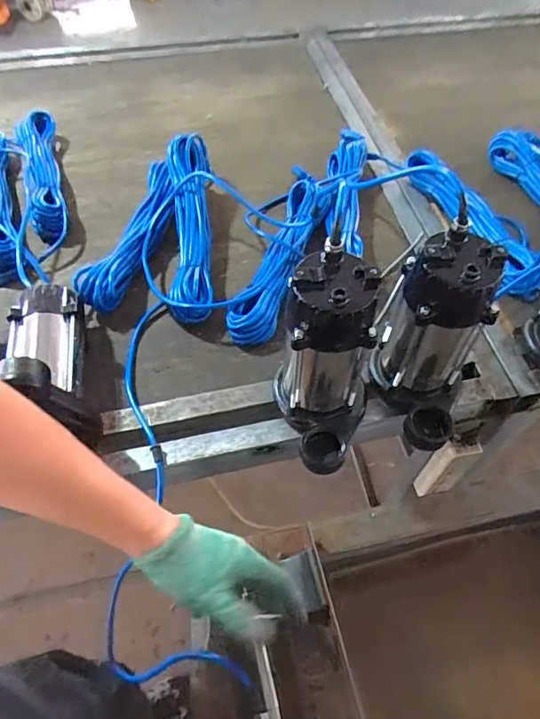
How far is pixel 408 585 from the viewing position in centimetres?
71.8

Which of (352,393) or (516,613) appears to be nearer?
(352,393)

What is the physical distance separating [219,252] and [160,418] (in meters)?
0.326

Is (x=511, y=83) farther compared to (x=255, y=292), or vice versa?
(x=511, y=83)

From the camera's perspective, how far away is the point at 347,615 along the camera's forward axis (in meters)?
0.703

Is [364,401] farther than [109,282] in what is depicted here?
No

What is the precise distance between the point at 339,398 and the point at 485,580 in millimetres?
353

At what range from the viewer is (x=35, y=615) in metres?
1.161

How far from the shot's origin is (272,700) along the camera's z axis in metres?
0.431

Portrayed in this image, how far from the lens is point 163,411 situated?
667 millimetres

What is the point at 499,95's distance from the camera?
1.143 meters

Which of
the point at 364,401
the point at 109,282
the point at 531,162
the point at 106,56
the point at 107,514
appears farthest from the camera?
the point at 106,56

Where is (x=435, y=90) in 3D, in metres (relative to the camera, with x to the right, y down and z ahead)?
(0.388, -0.631, 1.170)

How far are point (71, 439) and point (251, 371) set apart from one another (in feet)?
1.054

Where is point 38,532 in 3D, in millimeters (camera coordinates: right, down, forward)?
(-575, 430, 1243)

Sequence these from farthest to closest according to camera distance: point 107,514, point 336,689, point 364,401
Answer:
point 364,401 → point 336,689 → point 107,514

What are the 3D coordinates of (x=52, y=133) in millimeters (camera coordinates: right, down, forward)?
(-445, -464, 1025)

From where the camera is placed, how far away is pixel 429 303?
1.728 feet

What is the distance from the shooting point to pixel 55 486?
41.3 cm

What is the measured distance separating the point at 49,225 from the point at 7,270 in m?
0.113

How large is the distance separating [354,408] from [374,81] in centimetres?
96.6

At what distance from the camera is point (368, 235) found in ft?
2.850

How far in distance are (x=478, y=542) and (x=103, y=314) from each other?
651mm
